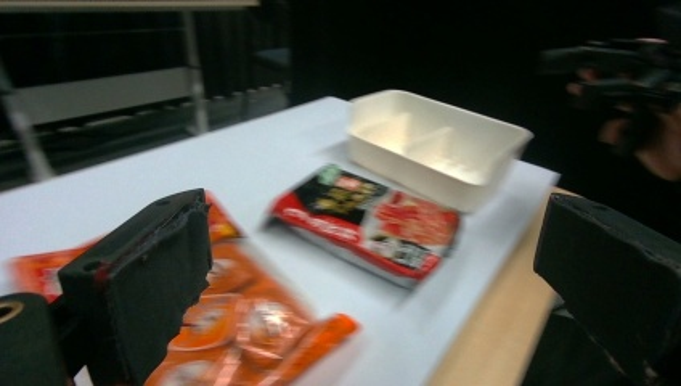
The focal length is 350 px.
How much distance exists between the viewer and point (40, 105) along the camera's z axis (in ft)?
4.661

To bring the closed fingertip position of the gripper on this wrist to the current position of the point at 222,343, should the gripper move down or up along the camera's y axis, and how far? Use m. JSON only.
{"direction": "down", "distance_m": 0.101}

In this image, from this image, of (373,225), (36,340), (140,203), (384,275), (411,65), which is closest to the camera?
(36,340)

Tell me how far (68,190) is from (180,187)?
133 millimetres

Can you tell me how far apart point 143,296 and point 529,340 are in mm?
343

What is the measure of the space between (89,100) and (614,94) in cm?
187.3

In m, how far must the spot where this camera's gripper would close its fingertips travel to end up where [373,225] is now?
0.267

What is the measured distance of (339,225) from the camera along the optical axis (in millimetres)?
384

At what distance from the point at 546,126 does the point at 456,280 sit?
854 millimetres

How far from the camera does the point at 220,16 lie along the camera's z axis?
2.342 m

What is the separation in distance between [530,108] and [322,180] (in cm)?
85.3

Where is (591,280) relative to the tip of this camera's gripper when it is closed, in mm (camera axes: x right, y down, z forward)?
(45, 12, -38)

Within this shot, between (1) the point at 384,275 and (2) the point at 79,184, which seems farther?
(2) the point at 79,184

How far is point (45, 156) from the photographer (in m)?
1.669

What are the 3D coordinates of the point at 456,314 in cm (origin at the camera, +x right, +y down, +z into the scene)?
(10.8, 11.2, 32.3)

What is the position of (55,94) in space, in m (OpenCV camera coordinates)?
(-1.188, -0.414, 1.440)

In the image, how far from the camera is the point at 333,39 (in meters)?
1.496

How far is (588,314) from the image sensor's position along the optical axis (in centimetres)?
7.7

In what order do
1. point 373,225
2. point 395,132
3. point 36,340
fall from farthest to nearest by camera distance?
point 395,132, point 373,225, point 36,340

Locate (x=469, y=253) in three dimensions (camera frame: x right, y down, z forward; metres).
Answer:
(0.148, 0.068, 0.399)

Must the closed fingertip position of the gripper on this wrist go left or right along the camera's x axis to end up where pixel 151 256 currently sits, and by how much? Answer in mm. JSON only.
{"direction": "left", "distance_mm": 45}

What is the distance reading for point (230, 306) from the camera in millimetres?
280

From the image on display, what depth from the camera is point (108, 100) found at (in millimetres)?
1603

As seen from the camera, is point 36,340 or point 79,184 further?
point 79,184

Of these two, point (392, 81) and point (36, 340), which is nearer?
point (36, 340)

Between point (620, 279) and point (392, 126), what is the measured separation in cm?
51.0

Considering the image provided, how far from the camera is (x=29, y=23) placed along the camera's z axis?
1492 mm
